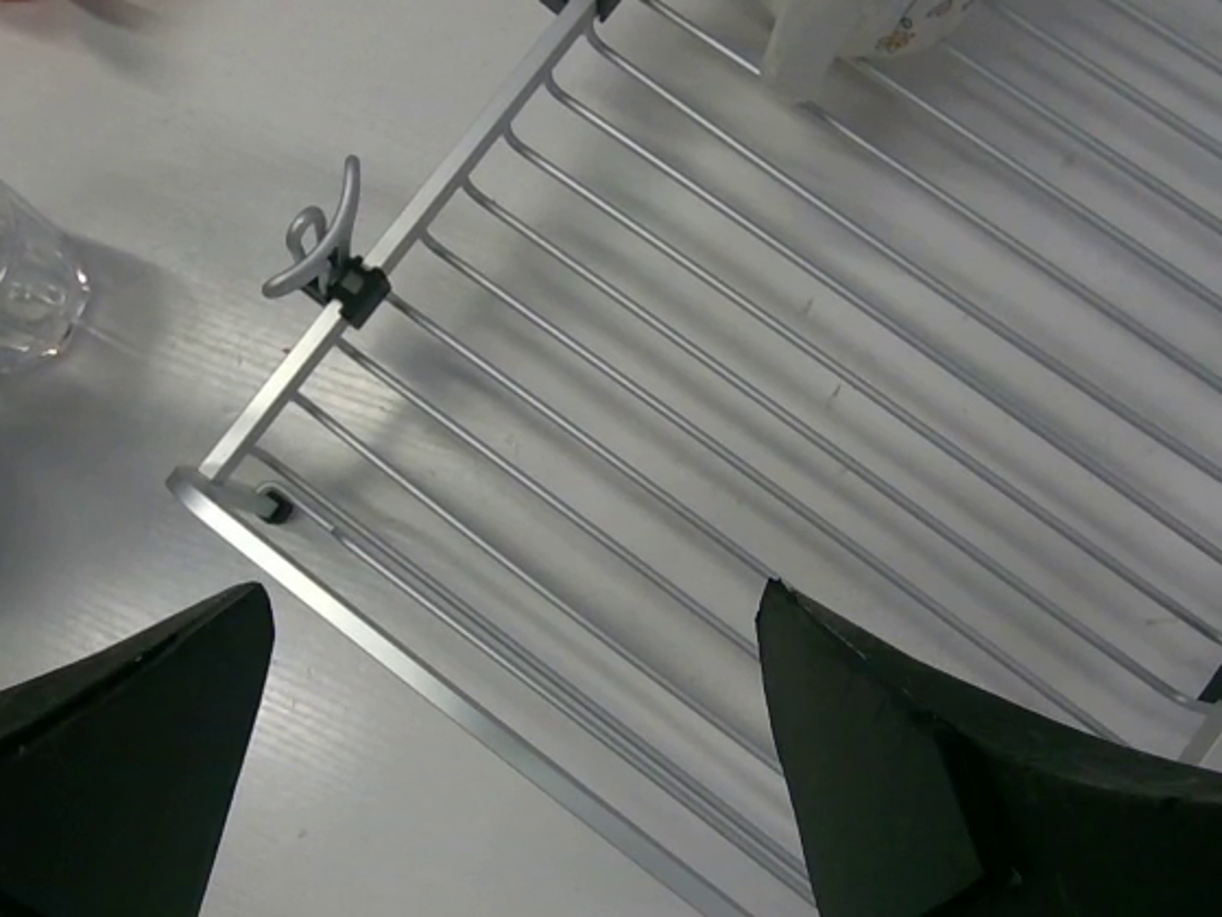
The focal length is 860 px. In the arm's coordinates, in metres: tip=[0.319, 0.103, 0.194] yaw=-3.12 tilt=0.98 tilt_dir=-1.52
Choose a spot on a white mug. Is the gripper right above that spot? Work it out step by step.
White mug: at (832, 20)
Spot straight below the gripper: (559, 597)
Gap right in the image ≈ 0.081 m
Gap up in the image ≈ 0.158 m
Image right, in the arm's axes = (cos(yaw), sin(yaw)) = (cos(-3.12), sin(-3.12)) = (-1.000, -0.022)
Image up, in the arm's axes = (-sin(yaw), cos(yaw)) = (0.022, -1.000)
Move = gap right * image right + gap up * image up = 0.081 * (-1.000, -0.022) + 0.158 * (0.022, -1.000) = (-0.078, -0.160) m
New position = tip + move = (0.319, 0.103) + (-0.078, -0.160) = (0.241, -0.057) m
Distance to move = sqrt((-0.078)^2 + (-0.160)^2) = 0.178 m
Lined up (within 0.02 m)? 0.178 >= 0.02, so no
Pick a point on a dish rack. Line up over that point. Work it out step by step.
Dish rack: at (876, 348)
Spot straight below the gripper: (559, 597)
Gap right in the image ≈ 0.124 m
Gap up in the image ≈ 0.095 m
Image right, in the arm's axes = (cos(yaw), sin(yaw)) = (cos(-3.12), sin(-3.12)) = (-1.000, -0.022)
Image up, in the arm's axes = (-sin(yaw), cos(yaw)) = (0.022, -1.000)
Move = gap right * image right + gap up * image up = 0.124 * (-1.000, -0.022) + 0.095 * (0.022, -1.000) = (-0.122, -0.098) m
New position = tip + move = (0.319, 0.103) + (-0.122, -0.098) = (0.197, 0.005) m
Distance to move = sqrt((-0.122)^2 + (-0.098)^2) = 0.156 m
Already lined up (within 0.02 m)? 0.156 >= 0.02, so no
